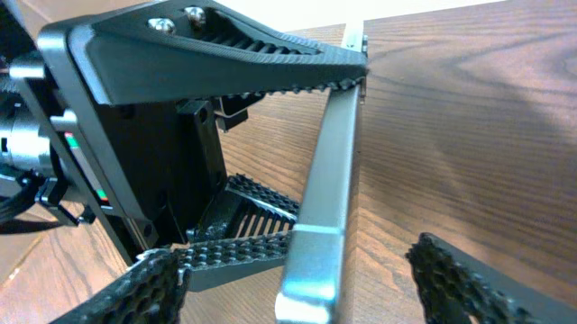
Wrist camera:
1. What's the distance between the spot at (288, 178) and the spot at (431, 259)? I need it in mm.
283 mm
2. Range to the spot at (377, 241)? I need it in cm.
26.2 cm
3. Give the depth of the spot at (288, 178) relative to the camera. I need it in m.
0.362 m
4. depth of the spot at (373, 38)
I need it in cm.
42.0 cm
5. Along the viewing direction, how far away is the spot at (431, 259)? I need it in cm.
8.2 cm
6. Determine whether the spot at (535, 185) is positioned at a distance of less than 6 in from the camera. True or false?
False
